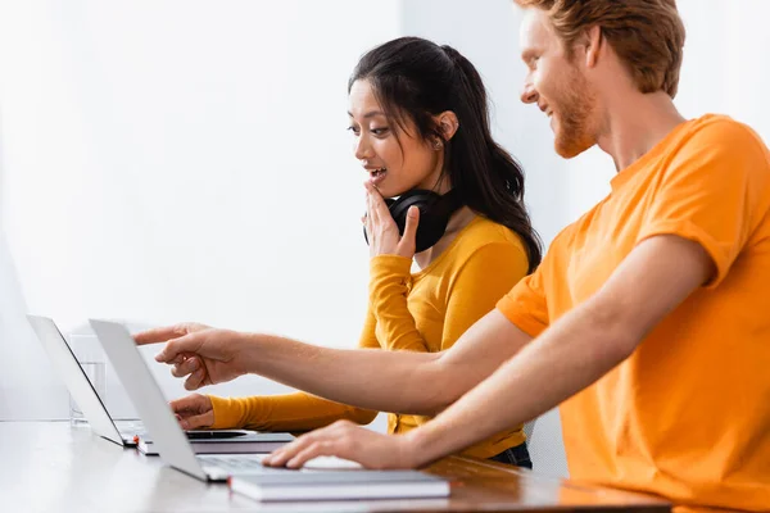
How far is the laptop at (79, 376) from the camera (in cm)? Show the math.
Opposite edges: (27, 316), (135, 445)
Real size: about 23.0 cm
Size in the image = sqrt((135 - 27)^2 + (445 - 316)^2) = 168 px
Focal length: about 1710 px
Depth = focal length * real size / size in the image = 1710 * 23.0 / 168 = 234.1 cm
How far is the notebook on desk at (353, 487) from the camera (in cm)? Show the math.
Opposite edges: (229, 487), (448, 483)
Real size: about 19.9 cm
Size in the image = sqrt((448 - 229)^2 + (487 - 483)^2) = 219 px
Depth = focal length * real size / size in the image = 1710 * 19.9 / 219 = 155.4 cm
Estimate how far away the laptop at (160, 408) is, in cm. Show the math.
Opposite edges: (89, 320), (252, 472)
Real size: about 23.5 cm
Size in the image = sqrt((252 - 89)^2 + (472 - 320)^2) = 223 px
Depth = focal length * real size / size in the image = 1710 * 23.5 / 223 = 180.2 cm
